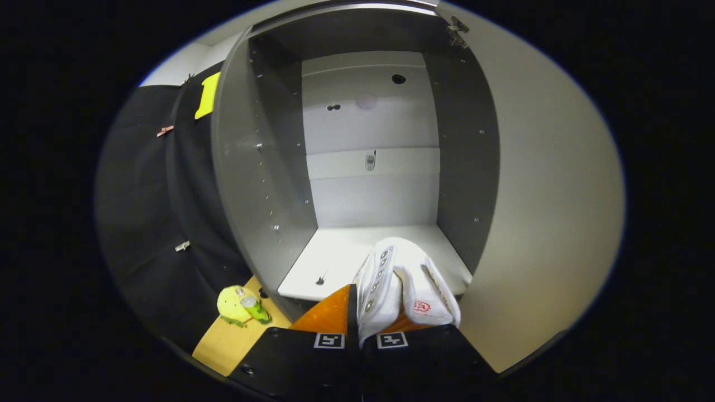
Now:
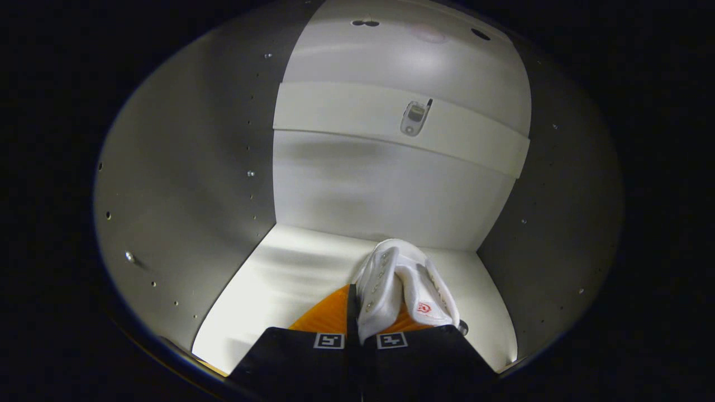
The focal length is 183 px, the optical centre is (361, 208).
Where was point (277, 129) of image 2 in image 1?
[311, 180]
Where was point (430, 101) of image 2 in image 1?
[375, 152]
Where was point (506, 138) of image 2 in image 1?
[422, 155]
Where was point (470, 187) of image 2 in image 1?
[410, 187]
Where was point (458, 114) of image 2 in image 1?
[390, 154]
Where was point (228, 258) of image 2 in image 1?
[301, 239]
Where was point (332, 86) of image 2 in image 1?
[330, 155]
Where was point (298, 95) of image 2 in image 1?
[315, 162]
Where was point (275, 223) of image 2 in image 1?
[317, 227]
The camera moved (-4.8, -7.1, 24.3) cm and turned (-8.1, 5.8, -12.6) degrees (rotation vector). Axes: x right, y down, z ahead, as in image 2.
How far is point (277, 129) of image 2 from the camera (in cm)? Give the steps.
Same point in image 1: (311, 180)
Lens distortion: too large to triangulate
Depth ≈ 19.2 cm
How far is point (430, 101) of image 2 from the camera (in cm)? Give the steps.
Same point in image 1: (375, 152)
Lens distortion: too large to triangulate
Depth ≈ 16.4 cm
